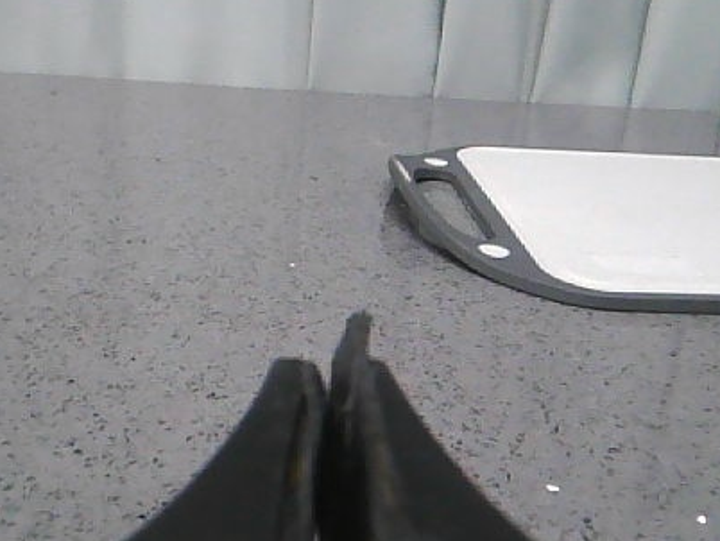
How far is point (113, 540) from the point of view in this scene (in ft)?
0.786

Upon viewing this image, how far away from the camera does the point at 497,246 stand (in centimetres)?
44.1

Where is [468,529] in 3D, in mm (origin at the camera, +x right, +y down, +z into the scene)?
(9, 22, 76)

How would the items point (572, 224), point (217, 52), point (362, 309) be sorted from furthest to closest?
point (217, 52), point (572, 224), point (362, 309)

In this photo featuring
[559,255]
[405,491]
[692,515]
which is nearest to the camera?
[405,491]

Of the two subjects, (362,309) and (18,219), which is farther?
(18,219)

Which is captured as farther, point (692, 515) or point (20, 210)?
point (20, 210)

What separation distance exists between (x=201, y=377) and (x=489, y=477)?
108mm

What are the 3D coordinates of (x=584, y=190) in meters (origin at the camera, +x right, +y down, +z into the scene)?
(0.138, -0.049, 0.542)

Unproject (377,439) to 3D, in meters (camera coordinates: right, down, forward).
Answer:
(0.002, 0.018, 0.093)

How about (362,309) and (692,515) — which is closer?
(692,515)

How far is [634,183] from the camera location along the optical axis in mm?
562

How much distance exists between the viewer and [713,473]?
0.292m

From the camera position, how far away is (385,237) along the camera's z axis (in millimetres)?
460

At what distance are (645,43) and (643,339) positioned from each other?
0.498 metres

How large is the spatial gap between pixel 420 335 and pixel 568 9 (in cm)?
50.9

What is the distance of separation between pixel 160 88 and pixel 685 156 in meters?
0.419

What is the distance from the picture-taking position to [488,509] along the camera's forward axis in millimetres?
81

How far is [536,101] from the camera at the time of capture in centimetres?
80.2

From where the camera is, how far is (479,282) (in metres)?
0.417

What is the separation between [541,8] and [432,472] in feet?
2.421

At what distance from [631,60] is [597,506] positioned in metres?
0.624

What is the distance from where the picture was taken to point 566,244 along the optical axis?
0.452m
